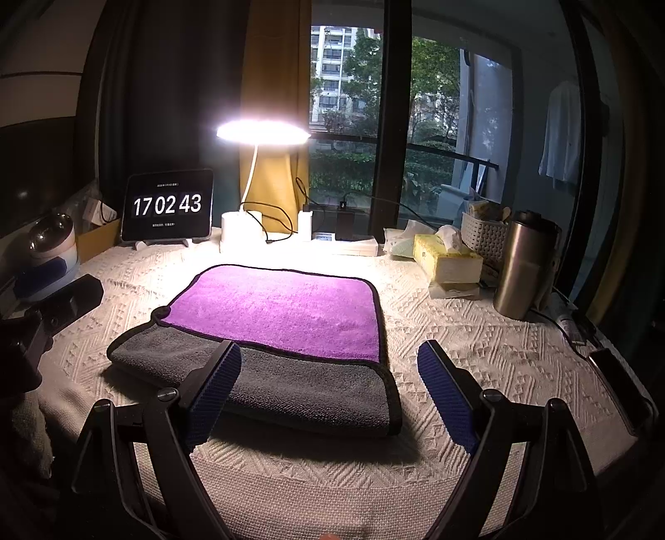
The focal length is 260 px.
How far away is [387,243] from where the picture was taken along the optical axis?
22.24 inches

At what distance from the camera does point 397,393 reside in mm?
196

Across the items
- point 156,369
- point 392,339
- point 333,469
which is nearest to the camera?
point 333,469

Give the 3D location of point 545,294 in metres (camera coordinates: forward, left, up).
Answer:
(0.301, -0.346, -0.037)

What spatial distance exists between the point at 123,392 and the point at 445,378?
0.922ft

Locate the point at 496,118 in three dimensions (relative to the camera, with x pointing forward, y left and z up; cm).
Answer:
(174.7, -160.9, 147.2)

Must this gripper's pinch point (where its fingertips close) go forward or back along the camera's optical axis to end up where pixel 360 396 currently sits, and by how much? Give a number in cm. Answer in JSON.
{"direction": "forward", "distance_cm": 7.5}

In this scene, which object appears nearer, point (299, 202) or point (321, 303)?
point (321, 303)

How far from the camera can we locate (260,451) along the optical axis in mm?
161

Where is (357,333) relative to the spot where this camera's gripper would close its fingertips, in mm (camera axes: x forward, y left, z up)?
(174, -34, -39)

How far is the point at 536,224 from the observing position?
0.910ft

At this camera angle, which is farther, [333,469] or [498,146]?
[498,146]

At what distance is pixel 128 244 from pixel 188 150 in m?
0.289

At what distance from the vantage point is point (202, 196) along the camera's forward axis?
1.818ft

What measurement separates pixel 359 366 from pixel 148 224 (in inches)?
22.95

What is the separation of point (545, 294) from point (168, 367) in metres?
0.512

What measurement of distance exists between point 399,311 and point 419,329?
0.046 m

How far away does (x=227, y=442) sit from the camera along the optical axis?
0.532 ft

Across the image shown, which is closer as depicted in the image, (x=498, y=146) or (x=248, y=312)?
(x=248, y=312)

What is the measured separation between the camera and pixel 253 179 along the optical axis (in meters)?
0.549

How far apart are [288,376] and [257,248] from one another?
37.3 centimetres

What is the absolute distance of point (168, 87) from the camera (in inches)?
17.23

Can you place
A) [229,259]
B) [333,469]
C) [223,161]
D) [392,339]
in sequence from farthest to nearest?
[223,161], [229,259], [392,339], [333,469]

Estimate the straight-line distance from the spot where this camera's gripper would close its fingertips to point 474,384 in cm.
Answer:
7.5

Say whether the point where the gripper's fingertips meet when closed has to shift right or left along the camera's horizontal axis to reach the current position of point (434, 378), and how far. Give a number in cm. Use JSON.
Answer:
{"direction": "right", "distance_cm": 4.3}

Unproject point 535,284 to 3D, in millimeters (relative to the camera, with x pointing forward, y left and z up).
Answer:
(302, -321, -20)

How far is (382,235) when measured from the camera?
27.75 inches
